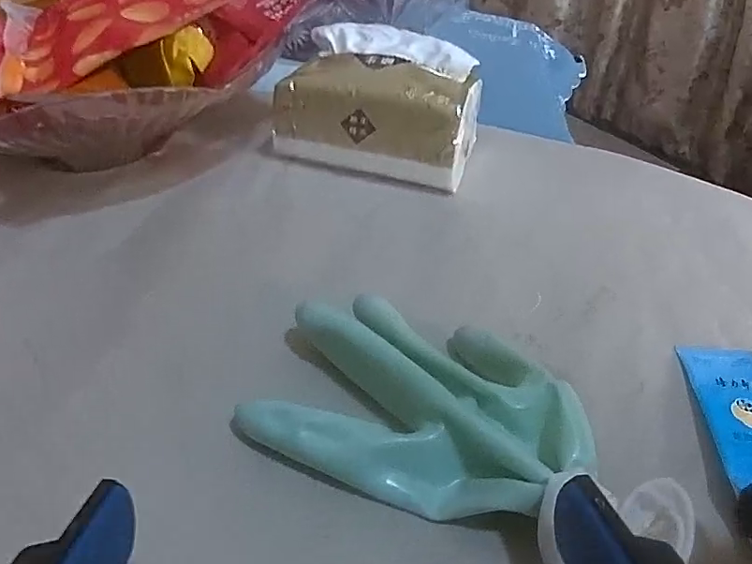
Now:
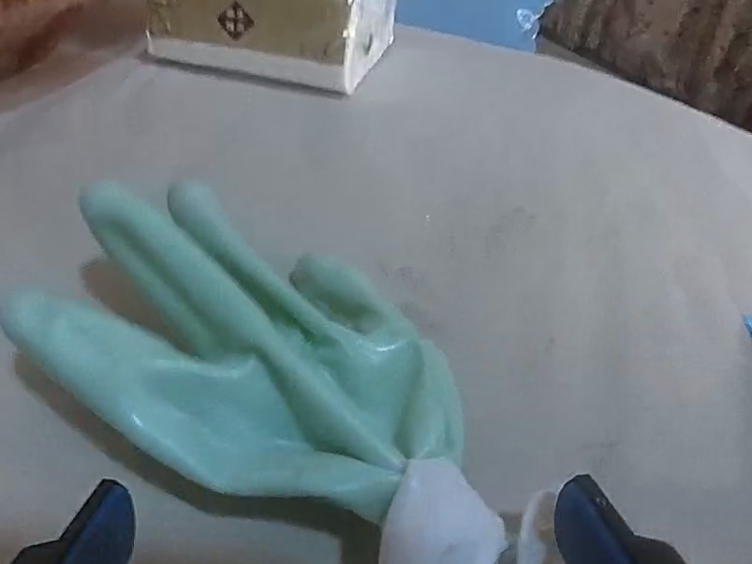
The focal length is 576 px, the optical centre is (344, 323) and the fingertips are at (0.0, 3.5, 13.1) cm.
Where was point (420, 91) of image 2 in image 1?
[510, 187]
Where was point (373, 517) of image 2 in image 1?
[532, 514]
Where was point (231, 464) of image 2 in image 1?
[440, 499]
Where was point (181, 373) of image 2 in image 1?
[397, 444]
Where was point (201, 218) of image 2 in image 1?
[387, 324]
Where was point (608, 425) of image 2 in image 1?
[688, 442]
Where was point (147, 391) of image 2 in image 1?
[376, 461]
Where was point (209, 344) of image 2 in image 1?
[408, 417]
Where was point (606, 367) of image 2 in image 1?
[682, 401]
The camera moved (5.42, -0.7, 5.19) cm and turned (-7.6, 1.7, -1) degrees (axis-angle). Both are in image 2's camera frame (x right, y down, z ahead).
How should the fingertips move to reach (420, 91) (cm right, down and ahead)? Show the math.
In image 1: (510, 187)
Lens distortion: large, but it mostly cancels out here
Corrected for the turn = (510, 187) rotated by (7.6, -1.7, 1) degrees = (501, 108)
Disparity in x = 501 − 420 = 81 px
Pixels from centre = 501 − 344 = 157 px
Depth = (focal length × move right − pixels from centre × move ahead) ÷ disparity = (576 × 5.42 − 157 × 5.19) ÷ 81 = (3121.92 − 814.83) ÷ 81 = 2307.09 ÷ 81 = 28.5 cm
Right of the camera ≈ 4.0 cm
Down from the camera ≈ -12.2 cm
From the fingertips = (right, down, depth) − fingertips = (4.0, -12.2, 28.5) − (0.0, 3.5, 13.1) = (4.0, -15.7, 15.4) cm
Between the fingers? no
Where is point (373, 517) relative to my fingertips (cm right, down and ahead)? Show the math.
In image 1: (532, 514)
Lens distortion: too large to triangulate
Estimated depth ≈ 11.8 cm
Right of the camera ≈ 0.6 cm
Down from the camera ≈ 4.2 cm
From the fingertips = (right, down, depth) − fingertips = (0.6, 4.2, 11.8) − (0.0, 3.5, 13.1) = (0.6, 0.7, -1.3) cm
Between the fingers? yes
